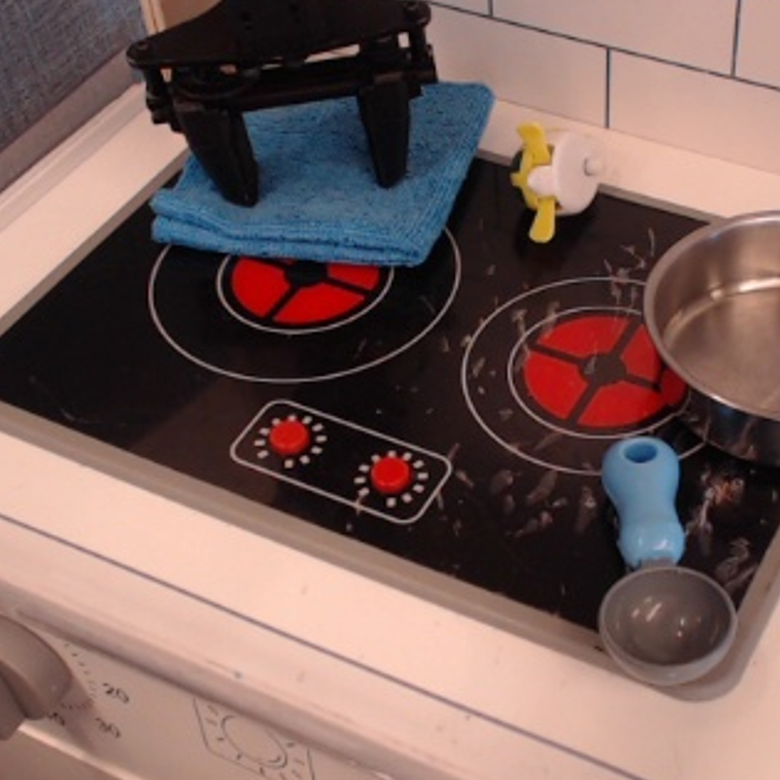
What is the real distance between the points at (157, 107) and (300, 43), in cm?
5.9
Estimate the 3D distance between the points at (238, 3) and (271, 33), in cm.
1.5
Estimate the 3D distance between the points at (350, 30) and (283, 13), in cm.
2.5
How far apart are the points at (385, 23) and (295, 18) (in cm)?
3.1
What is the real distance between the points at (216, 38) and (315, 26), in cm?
3.7
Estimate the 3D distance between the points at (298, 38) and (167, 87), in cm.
5.4
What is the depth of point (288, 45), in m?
0.504
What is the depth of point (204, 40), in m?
0.512
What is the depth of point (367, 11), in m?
0.516
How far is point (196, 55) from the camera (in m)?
0.507
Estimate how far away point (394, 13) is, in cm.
51.4
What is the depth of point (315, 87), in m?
0.527
